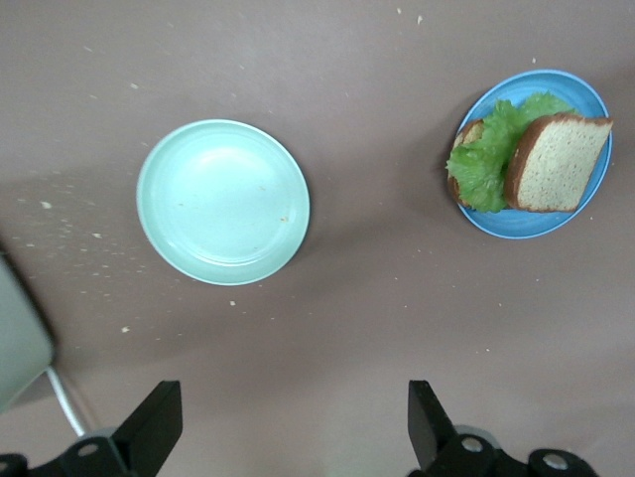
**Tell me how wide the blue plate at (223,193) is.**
7.8 inches.

